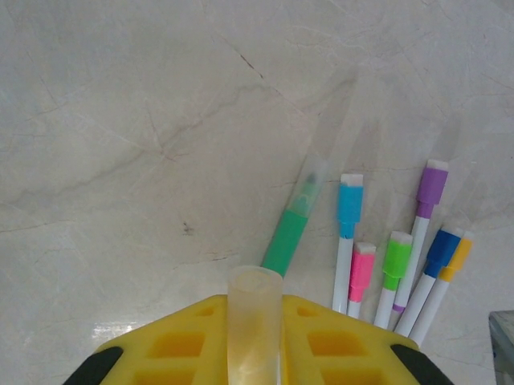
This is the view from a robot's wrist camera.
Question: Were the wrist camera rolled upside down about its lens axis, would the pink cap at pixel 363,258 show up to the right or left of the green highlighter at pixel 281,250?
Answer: left

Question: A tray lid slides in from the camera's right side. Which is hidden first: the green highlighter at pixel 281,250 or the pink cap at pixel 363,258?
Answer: the pink cap

